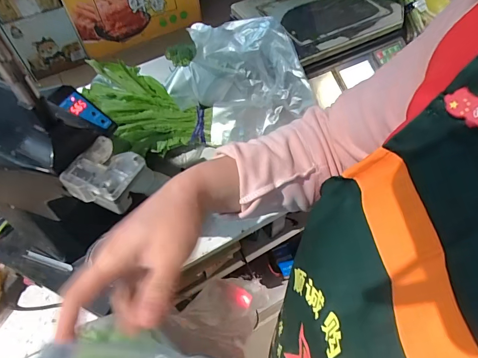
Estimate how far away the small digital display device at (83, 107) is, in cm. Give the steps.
Opposite edges: (51, 88), (108, 135)
Physical span: about 9.7 cm
Span in pixels = sqrt((108 - 51)^2 + (135 - 88)^2) = 74 px
Focal length: about 340 px
Depth = focal length * physical span / span in pixels = 340 * 9.7 / 74 = 44.6 cm
